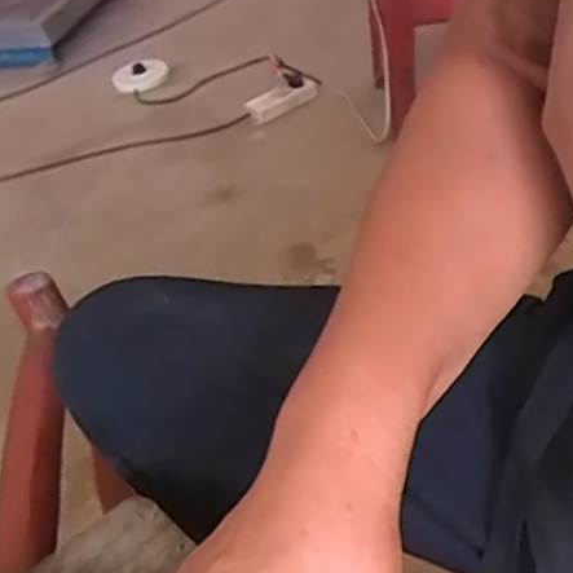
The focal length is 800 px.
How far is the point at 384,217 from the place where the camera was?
13.45 inches

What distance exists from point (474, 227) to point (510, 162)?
3.3 cm

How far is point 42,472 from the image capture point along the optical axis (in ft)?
1.810

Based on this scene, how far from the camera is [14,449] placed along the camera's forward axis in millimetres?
562

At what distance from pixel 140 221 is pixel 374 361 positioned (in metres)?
1.270

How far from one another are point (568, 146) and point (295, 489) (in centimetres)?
15.2

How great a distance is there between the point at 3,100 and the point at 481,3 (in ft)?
5.771

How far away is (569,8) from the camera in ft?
0.855

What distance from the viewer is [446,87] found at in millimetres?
353

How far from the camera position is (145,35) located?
204.9 centimetres

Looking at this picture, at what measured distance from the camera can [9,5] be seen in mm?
2084

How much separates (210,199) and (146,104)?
41.5 cm

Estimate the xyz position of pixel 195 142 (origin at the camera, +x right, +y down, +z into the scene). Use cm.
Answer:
(-16.6, -26.7, 163.0)

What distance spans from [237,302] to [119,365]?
8.3 cm

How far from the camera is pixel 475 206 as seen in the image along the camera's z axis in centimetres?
33.1

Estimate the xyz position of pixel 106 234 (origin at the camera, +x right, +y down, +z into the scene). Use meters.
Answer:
(-0.317, -0.085, 1.520)

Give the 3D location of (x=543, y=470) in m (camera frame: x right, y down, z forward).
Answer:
(0.124, 0.088, 0.366)

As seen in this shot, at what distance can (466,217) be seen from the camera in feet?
1.082
